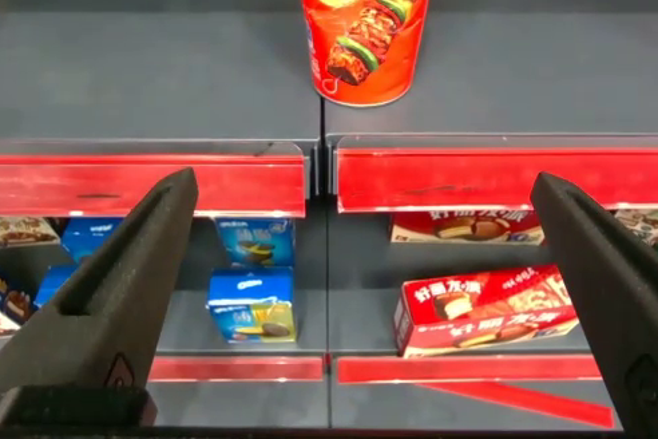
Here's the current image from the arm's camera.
How wide does the blue box near <250, 293> measure in m? Leave out the unit.
Answer: 0.088
How far is the red box near <474, 311> located from the blue box near <250, 293> in m? Leave out the unit.
Answer: 0.238
